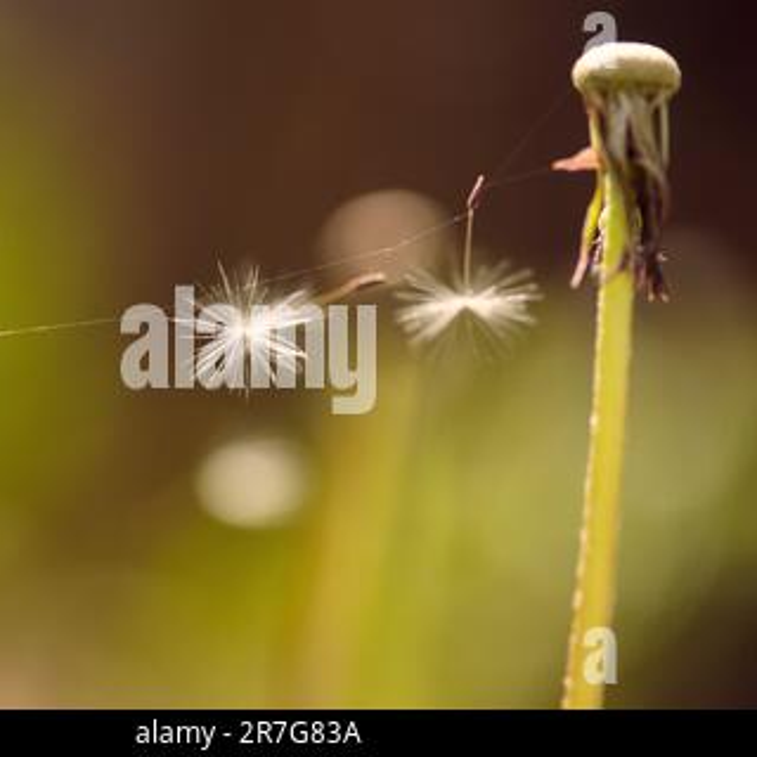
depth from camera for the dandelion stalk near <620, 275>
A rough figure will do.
0.17 metres.
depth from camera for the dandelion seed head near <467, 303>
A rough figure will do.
0.23 metres.
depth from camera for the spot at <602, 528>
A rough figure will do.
0.17 metres.
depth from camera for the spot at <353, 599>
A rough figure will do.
0.25 metres.
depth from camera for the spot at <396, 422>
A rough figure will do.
0.27 metres.
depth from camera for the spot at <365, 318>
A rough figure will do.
0.30 metres.
